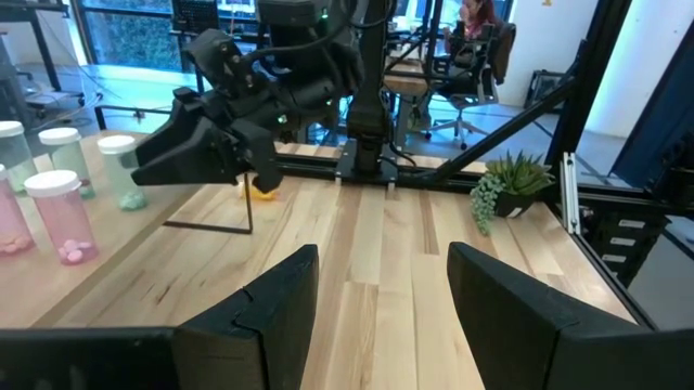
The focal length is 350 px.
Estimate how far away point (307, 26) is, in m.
0.305
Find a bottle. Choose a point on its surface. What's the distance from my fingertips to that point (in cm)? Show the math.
Where the fingertips would meet: at (383, 259), depth ≈ 11.0 cm
Bottle: at (61, 139), depth ≈ 30.3 cm
Ahead = object depth − fingertip depth = 30.3 − 11.0 = 19.3 cm
Right of the fingertips ≈ -26.2 cm
Down from the fingertips ≈ -7.1 cm
Straight-line distance = √(ahead² + right² + down²) = √(19.3² + (-26.2)² + (-7.1)²) = 33.3 cm
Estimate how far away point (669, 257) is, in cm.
208.7
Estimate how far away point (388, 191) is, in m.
0.708
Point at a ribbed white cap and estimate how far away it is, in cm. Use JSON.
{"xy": [51, 183], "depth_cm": 22.6}
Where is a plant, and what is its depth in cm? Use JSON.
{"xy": [516, 177], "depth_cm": 59.4}
